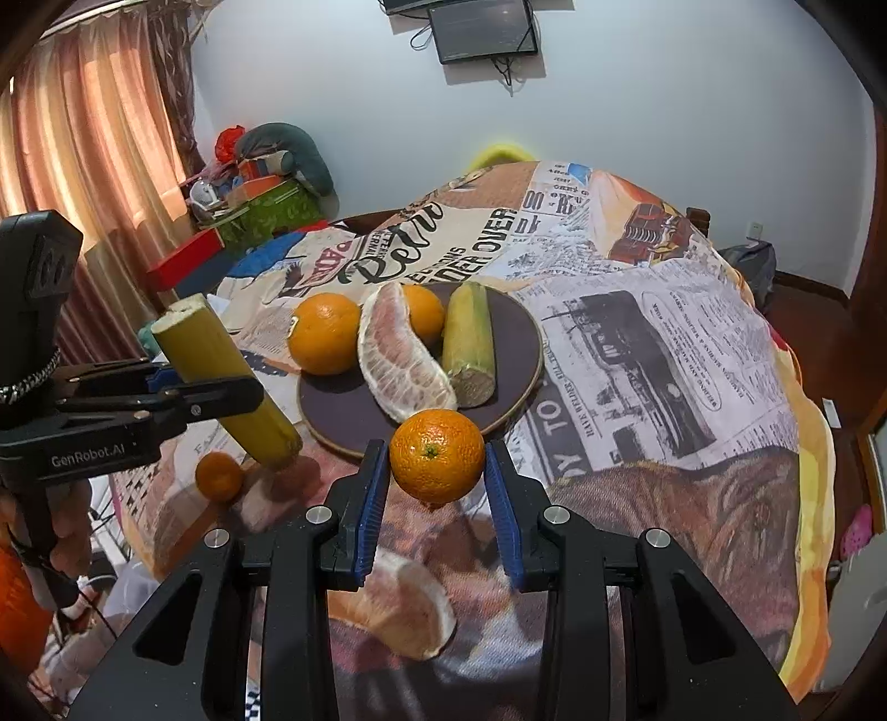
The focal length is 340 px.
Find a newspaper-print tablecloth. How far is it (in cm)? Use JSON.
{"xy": [638, 344], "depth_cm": 23.8}
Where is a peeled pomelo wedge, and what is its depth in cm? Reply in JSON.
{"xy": [399, 361], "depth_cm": 22.2}
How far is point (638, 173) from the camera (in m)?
1.08
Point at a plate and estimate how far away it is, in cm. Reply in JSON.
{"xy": [516, 328], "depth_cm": 25.8}
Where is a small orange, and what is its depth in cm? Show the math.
Pixel: (424, 311)
Opposite edges: (420, 285), (433, 343)
Size in pixels = sqrt((433 - 420)^2 + (343 - 285)^2) = 59 px
Actual size: about 4.8 cm
Depth = focal length * actual size / size in pixels = 340 * 4.8 / 59 = 27.7 cm
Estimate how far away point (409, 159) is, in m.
1.37
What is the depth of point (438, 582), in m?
0.14
